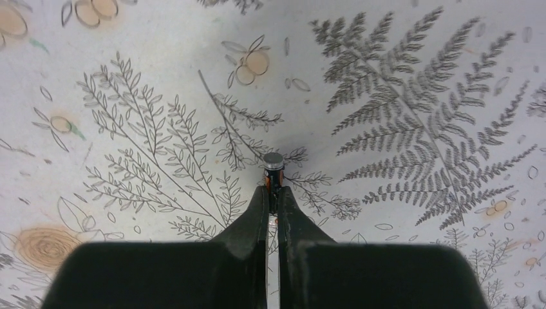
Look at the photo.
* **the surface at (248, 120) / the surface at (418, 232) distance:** 138 mm.
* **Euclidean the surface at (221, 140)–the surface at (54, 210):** 103 mm.
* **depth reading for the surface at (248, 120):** 133 mm.
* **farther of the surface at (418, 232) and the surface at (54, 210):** The surface at (418, 232).
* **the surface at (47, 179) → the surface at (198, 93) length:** 92 mm.
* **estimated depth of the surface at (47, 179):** 140 mm.
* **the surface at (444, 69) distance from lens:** 128 mm.
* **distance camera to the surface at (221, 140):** 137 mm.
